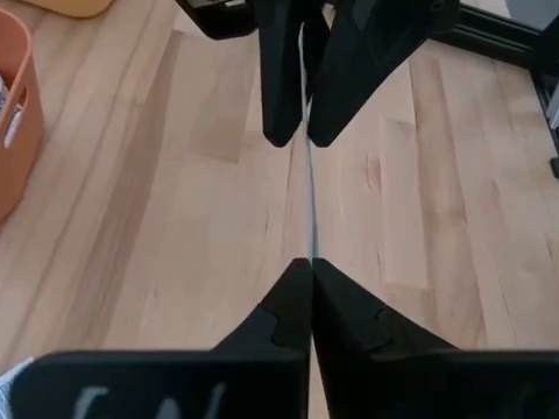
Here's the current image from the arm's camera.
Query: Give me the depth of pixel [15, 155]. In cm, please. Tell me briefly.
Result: The depth of pixel [15, 155] is 24.1 centimetres.
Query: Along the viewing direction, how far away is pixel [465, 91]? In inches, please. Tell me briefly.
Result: The camera sees pixel [465, 91] at a depth of 18.5 inches.
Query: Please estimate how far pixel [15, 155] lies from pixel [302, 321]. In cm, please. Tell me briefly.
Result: A straight line from pixel [15, 155] to pixel [302, 321] would be 25.3 centimetres long.
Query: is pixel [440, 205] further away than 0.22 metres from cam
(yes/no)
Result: Yes
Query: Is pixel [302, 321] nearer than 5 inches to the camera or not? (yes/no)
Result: Yes
